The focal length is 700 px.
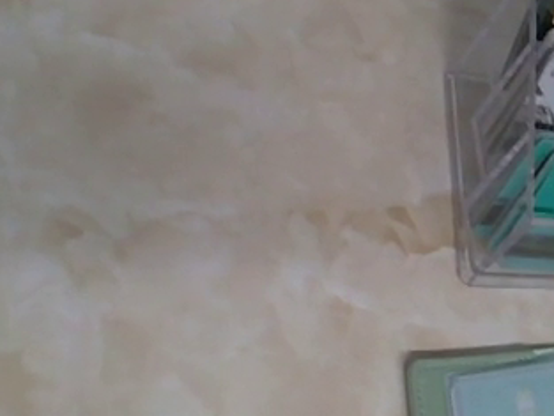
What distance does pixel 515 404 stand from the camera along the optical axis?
0.912 ft

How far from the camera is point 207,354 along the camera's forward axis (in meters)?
0.254

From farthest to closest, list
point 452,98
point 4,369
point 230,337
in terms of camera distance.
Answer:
1. point 452,98
2. point 230,337
3. point 4,369

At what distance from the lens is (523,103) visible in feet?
0.857

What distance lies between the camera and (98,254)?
250mm

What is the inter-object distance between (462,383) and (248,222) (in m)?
0.105

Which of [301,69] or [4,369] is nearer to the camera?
[4,369]

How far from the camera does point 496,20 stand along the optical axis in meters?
0.282

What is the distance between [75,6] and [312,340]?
0.158 meters

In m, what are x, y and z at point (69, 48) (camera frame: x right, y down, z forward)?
(-0.079, -0.061, 0.264)

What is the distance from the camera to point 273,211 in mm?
273

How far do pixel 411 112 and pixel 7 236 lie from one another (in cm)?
17.1

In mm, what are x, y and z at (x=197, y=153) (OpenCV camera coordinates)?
(-31, -21, 270)

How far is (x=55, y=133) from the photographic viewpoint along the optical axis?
0.255 m

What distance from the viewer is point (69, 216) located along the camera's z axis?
0.822 ft

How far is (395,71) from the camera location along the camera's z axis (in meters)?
0.304

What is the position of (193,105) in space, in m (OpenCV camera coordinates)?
(-0.033, -0.040, 0.273)

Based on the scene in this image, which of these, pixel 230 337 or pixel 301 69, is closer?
pixel 230 337

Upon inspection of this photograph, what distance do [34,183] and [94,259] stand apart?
0.035m

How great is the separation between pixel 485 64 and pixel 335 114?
6.5cm

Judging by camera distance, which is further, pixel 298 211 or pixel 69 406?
pixel 298 211

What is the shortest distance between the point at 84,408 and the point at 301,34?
17.0cm

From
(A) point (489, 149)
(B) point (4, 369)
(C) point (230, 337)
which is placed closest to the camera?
(B) point (4, 369)
